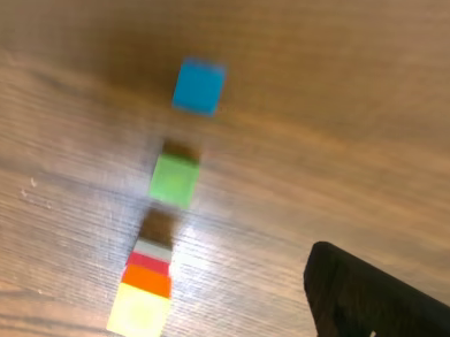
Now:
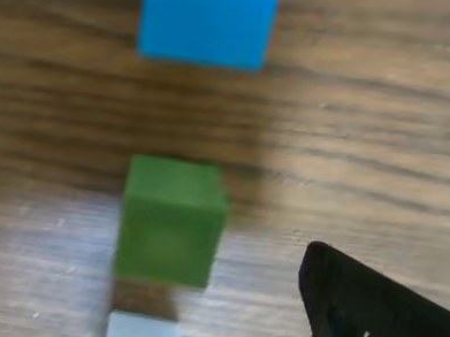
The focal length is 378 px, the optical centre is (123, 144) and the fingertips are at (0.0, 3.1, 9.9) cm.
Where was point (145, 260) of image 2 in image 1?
[164, 187]
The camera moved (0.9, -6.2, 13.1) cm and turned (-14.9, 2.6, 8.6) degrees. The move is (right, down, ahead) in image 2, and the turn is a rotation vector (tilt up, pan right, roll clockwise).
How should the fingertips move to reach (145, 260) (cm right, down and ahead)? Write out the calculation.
Match in image 1: (164, 187)
Lens distortion: small
With the camera's turn undone = (164, 187) rotated by (14.9, -2.6, -8.6) degrees = (145, 83)
Parallax in y = 83 − 260 = -177 px
Pixels from centre = 83 − 144 = -61 px
Depth = (focal length × move down − pixels from centre × move ahead) ÷ parallax = (378 × (-6.2) − (-61) × 13.1) ÷ (-177) = (-2343.6 − (-799.1)) ÷ (-177) = -1544.5 ÷ (-177) = 8.7 cm
Right of the camera = (x − centre x) × depth ÷ focal length = (145 − 123) × 8.7 ÷ 378 = 0.5 cm
Down from the camera = (y − centre y) × depth ÷ focal length = (260 − 144) × 8.7 ÷ 378 = 2.7 cm
Offset = (right, down, depth) − fingertips = (0.5, 2.7, 8.7) − (0.0, 3.1, 9.9) = (0.5, -0.4, -1.2) cm
Would closing now pinch that exact spot? yes
